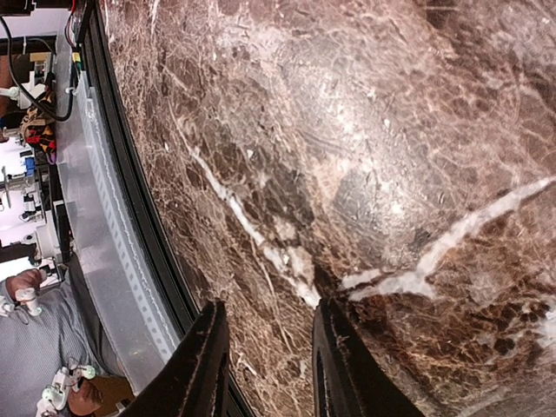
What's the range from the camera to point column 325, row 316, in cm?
7.0 cm
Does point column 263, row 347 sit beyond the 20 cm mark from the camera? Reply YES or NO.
NO
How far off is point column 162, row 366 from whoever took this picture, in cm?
26.1 cm
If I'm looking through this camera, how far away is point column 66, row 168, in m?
0.465 m
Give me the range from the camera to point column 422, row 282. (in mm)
74 mm
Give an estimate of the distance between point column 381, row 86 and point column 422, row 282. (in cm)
5.5 cm
